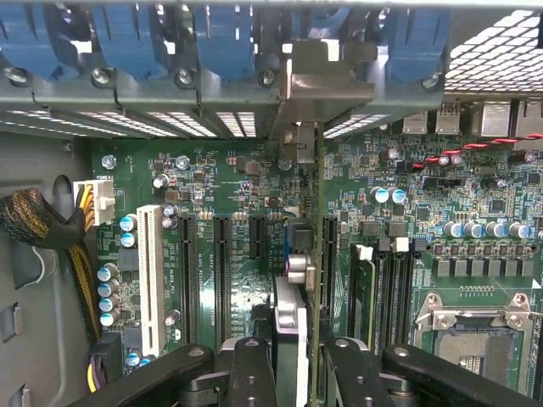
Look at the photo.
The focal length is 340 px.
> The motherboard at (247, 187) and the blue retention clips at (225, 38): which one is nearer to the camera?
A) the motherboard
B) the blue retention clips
B
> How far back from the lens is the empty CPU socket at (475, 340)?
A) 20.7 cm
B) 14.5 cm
A
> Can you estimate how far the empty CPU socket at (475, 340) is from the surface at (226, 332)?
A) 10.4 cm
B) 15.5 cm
B
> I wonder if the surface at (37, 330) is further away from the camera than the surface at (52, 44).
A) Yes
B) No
A
